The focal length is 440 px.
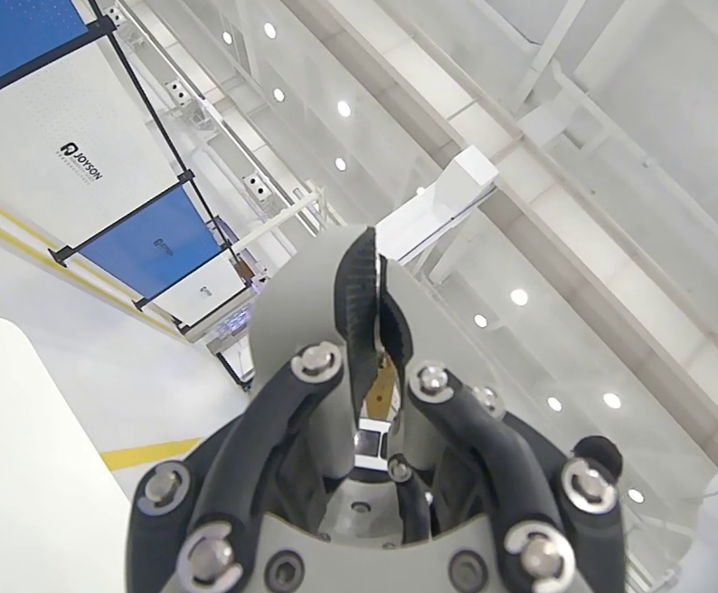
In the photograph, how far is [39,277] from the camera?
2.640m

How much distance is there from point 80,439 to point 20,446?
0.407 feet

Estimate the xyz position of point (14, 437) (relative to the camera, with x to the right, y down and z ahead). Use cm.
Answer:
(-36.1, 14.8, 46.8)

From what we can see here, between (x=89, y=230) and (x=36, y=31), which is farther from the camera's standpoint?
(x=89, y=230)

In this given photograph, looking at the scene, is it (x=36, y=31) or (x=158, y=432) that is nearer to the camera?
(x=36, y=31)

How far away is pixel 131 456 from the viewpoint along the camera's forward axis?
2.259 m

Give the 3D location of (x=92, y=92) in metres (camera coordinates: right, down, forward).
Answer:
(-1.465, -1.114, 2.349)

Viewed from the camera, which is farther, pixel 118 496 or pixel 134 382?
pixel 134 382

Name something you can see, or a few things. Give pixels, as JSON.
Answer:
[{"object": "key", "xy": [381, 384]}]

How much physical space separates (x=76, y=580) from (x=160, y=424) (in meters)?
2.720

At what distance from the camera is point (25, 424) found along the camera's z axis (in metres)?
0.502

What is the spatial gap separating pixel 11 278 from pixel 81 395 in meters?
0.725

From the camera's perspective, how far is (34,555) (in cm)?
38.6

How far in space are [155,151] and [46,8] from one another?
1200 mm

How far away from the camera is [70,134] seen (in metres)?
2.478

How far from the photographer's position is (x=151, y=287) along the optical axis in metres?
4.424

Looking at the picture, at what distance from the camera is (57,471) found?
50.1cm

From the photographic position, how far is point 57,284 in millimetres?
2834
